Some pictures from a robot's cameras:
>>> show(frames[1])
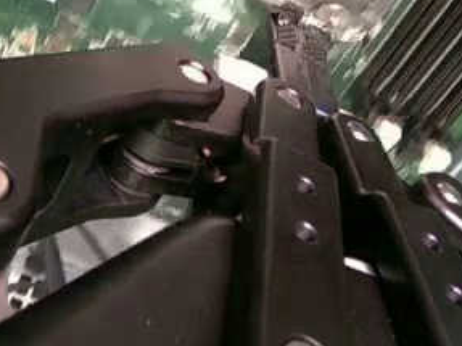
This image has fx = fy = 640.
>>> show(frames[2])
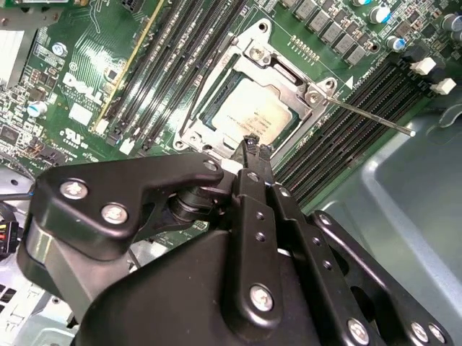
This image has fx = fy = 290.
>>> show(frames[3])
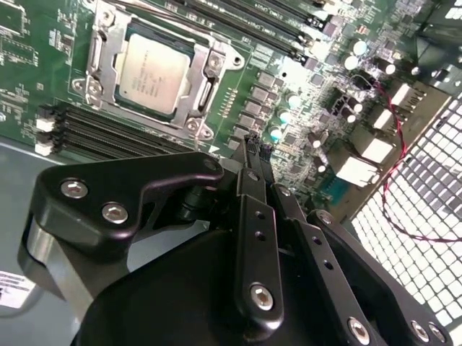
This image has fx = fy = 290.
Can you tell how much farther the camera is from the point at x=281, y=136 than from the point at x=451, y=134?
about 5.9 cm

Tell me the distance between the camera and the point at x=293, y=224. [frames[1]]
about 8.5 cm

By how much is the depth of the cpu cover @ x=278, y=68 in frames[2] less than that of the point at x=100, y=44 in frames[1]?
3.3 cm

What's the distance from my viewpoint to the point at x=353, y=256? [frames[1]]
about 10.5 cm

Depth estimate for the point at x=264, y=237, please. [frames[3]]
about 8.4 cm

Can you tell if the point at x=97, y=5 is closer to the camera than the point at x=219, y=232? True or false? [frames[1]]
false

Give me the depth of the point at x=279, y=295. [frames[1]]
about 7.2 cm

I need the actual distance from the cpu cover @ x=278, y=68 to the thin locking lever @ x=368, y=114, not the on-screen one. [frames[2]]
about 6.1 cm

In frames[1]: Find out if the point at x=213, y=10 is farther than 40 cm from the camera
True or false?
false

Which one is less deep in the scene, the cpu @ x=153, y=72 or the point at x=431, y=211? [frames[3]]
the point at x=431, y=211

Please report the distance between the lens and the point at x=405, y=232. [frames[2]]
about 15.9 cm

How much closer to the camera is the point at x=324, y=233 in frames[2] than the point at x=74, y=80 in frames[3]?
8.0 cm

